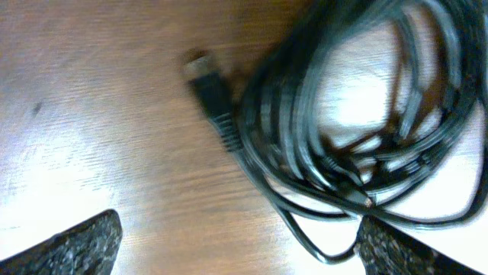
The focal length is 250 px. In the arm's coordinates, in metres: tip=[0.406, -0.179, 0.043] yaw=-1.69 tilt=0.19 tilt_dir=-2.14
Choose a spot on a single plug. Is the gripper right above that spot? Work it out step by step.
Single plug: pixel (207, 80)
Going straight down, the gripper lands at: (228, 153)
Gap right in the picture: about -0.009 m
Gap up in the picture: about 0.041 m
Picture right, in the arm's axes = (cos(yaw), sin(yaw)) = (cos(-1.69), sin(-1.69)) = (-0.119, -0.993)
Picture up, in the arm's axes = (-sin(yaw), cos(yaw)) = (0.993, -0.119)
Move = gap right * picture right + gap up * picture up = -0.009 * (-0.119, -0.993) + 0.041 * (0.993, -0.119) = (0.042, 0.004) m
Goal = tip + move = (0.406, -0.179) + (0.042, 0.004) = (0.448, -0.175) m
Distance to move = sqrt(0.042^2 + 0.004^2) = 0.042 m
Lined up (within 0.02 m)? 0.042 >= 0.02, so no
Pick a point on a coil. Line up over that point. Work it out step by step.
Coil: pixel (359, 131)
Going straight down, the gripper lands at: (228, 153)
Gap right in the picture: about 0.077 m
Gap up in the picture: about 0.008 m
Picture right, in the arm's axes = (cos(yaw), sin(yaw)) = (cos(-1.69), sin(-1.69)) = (-0.119, -0.993)
Picture up, in the arm's axes = (-sin(yaw), cos(yaw)) = (0.993, -0.119)
Move = gap right * picture right + gap up * picture up = 0.077 * (-0.119, -0.993) + 0.008 * (0.993, -0.119) = (-0.001, -0.077) m
Goal = tip + move = (0.406, -0.179) + (-0.001, -0.077) = (0.405, -0.256) m
Distance to move = sqrt((-0.001)^2 + (-0.077)^2) = 0.077 m
Already lined up (within 0.02 m)? 0.077 >= 0.02, so no
